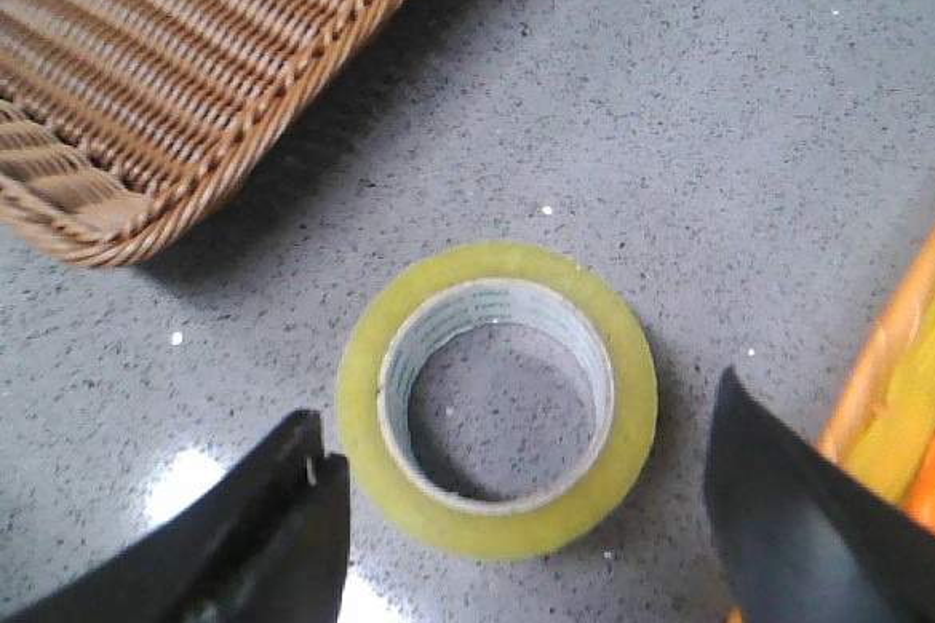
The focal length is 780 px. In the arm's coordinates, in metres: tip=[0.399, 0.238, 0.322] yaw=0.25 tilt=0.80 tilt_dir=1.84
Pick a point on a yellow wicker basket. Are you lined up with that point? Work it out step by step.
Yellow wicker basket: at (918, 368)
Going straight down, the gripper lands at: (538, 546)
Gap right in the picture ≈ 0.134 m
Gap up in the picture ≈ 0.056 m
Picture right, in the arm's axes = (cos(yaw), sin(yaw)) = (cos(0.25), sin(0.25)) = (0.969, 0.247)
Picture up, in the arm's axes = (-sin(yaw), cos(yaw)) = (-0.247, 0.969)
Move = gap right × picture right + gap up × picture up = 0.134 × (0.969, 0.247) + 0.056 × (-0.247, 0.969) = (0.116, 0.087) m
Target = tip + move = (0.399, 0.238) + (0.116, 0.087) = (0.515, 0.325) m
Length of the move = √(0.116² + 0.087²) = 0.145 m
Lined up (within 0.02 m)? 0.145 ≥ 0.02, so no
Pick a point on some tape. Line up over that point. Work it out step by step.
Tape: at (502, 281)
Going straight down, the gripper lands at: (538, 546)
Gap right in the picture ≈ -0.010 m
Gap up in the picture ≈ 0.090 m
Picture right, in the arm's axes = (cos(yaw), sin(yaw)) = (cos(0.25), sin(0.25)) = (0.969, 0.247)
Picture up, in the arm's axes = (-sin(yaw), cos(yaw)) = (-0.247, 0.969)
Move = gap right × picture right + gap up × picture up = -0.010 × (0.969, 0.247) + 0.090 × (-0.247, 0.969) = (-0.032, 0.085) m
Target = tip + move = (0.399, 0.238) + (-0.032, 0.085) = (0.367, 0.323) m
Length of the move = √((-0.032)² + 0.085²) = 0.091 m
Lined up before the move (within 0.02 m)? 0.091 ≥ 0.02, so no
